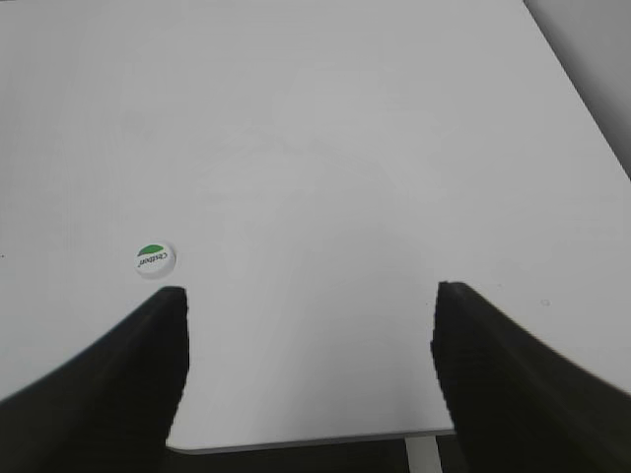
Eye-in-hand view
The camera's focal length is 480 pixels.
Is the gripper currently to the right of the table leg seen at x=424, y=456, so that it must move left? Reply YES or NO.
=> NO
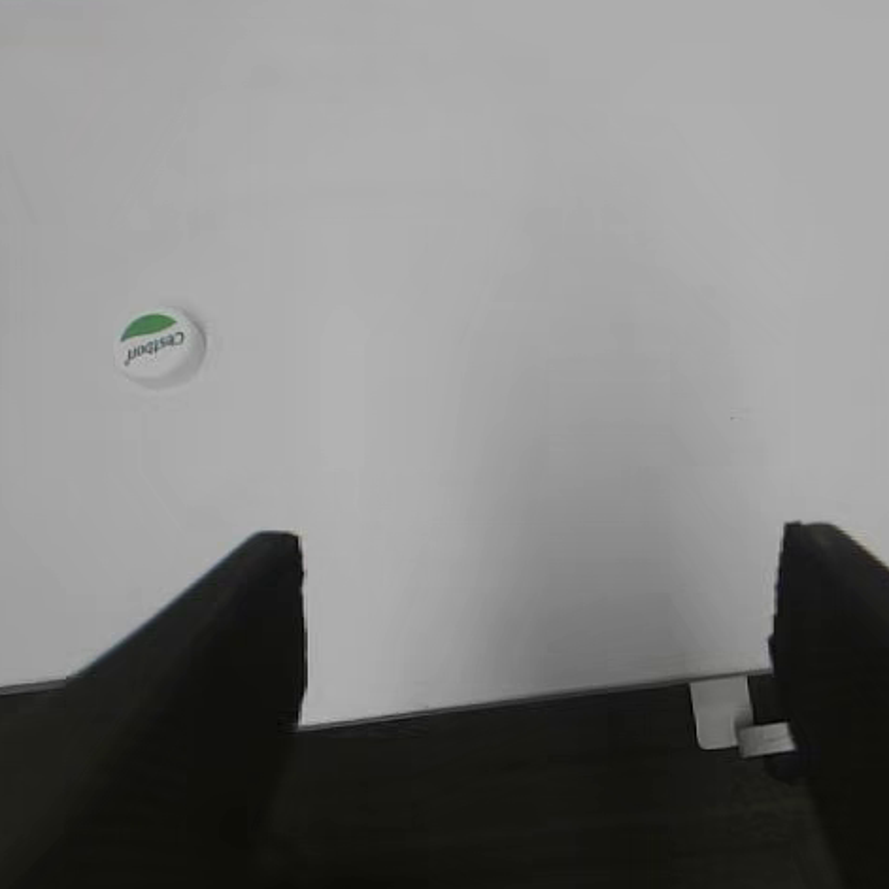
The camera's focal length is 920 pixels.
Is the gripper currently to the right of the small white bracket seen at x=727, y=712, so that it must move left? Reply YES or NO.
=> NO
